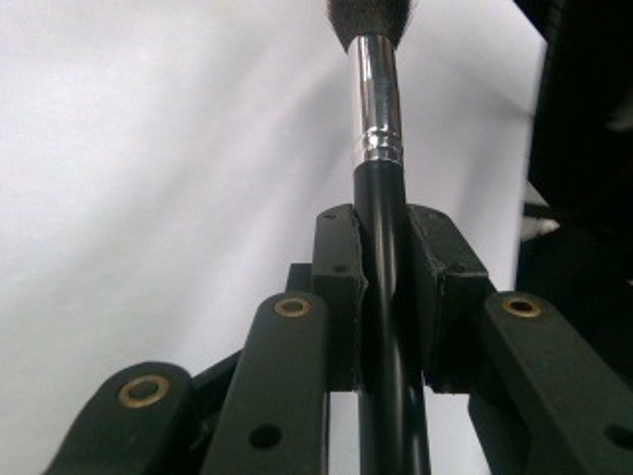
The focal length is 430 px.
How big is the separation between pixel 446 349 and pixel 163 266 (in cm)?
9.2

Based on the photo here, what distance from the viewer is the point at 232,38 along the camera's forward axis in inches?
7.28

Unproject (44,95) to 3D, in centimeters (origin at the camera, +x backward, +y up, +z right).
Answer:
(-13.3, 4.3, -8.2)

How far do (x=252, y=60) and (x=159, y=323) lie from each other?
0.119m

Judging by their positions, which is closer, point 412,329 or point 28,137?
point 412,329

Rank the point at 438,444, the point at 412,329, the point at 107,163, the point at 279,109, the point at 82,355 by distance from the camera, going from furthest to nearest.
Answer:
1. the point at 279,109
2. the point at 438,444
3. the point at 107,163
4. the point at 82,355
5. the point at 412,329

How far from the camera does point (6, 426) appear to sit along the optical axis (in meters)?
0.100

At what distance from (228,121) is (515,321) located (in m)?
0.134

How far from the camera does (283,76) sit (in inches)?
7.61

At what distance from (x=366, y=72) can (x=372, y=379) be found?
73mm

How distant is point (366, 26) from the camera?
0.380ft

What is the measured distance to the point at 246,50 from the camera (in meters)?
0.186

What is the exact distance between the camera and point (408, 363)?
0.080 meters

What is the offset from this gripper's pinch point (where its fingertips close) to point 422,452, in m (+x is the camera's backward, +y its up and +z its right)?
(0.036, -0.031, 0.004)

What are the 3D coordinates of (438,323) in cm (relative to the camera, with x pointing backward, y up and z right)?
(-7.4, -1.5, 2.1)

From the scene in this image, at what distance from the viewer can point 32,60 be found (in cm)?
13.5

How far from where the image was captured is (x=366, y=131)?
0.097m

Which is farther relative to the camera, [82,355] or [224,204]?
[224,204]

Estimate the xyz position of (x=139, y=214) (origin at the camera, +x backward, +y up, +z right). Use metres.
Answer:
(-0.135, 0.007, -0.055)

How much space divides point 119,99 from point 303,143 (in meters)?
0.072

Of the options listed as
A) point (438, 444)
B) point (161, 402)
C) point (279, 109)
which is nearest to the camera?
point (161, 402)

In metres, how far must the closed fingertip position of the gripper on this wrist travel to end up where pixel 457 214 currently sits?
0.131

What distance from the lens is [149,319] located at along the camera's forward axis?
125mm

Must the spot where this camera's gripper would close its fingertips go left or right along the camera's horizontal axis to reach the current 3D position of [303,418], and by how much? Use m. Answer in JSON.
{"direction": "left", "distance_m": 0.016}

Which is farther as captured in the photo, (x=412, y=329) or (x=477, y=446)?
(x=477, y=446)

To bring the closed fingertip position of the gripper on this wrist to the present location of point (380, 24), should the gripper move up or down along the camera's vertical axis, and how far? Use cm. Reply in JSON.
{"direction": "up", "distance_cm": 6.6}

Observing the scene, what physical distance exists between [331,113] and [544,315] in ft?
0.506
